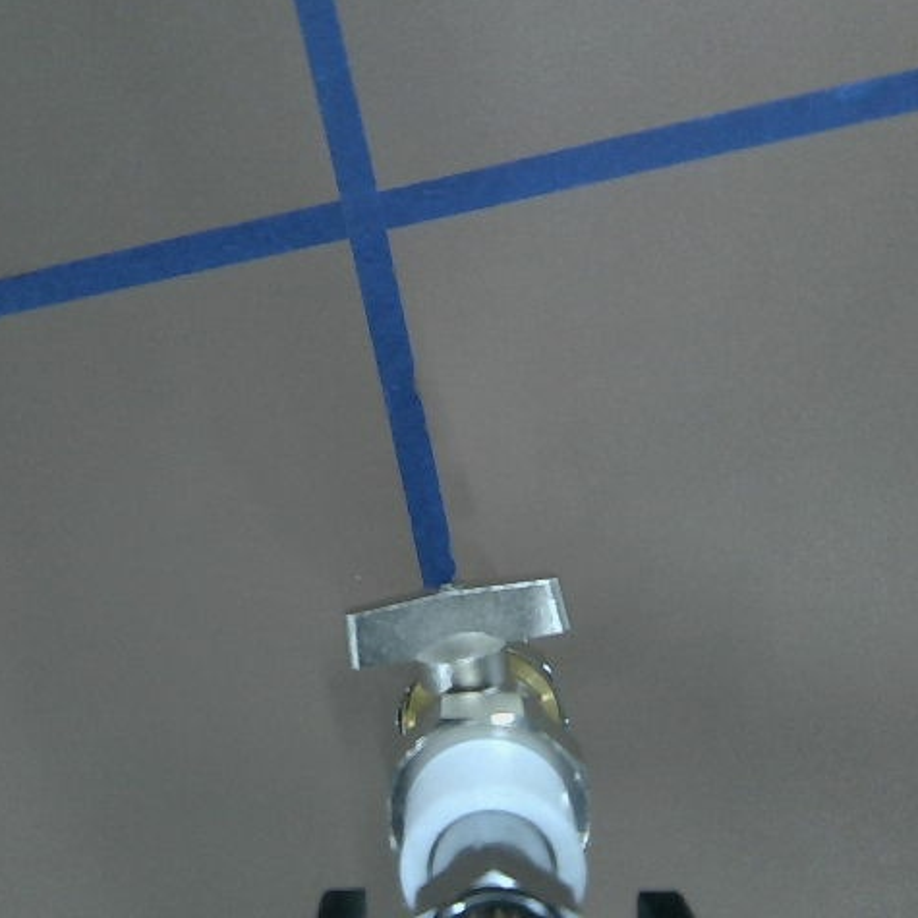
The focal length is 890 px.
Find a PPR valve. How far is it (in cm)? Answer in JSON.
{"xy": [489, 820], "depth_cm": 16.4}
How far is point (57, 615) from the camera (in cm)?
25.7
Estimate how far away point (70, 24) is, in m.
0.232
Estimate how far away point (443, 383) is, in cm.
24.0
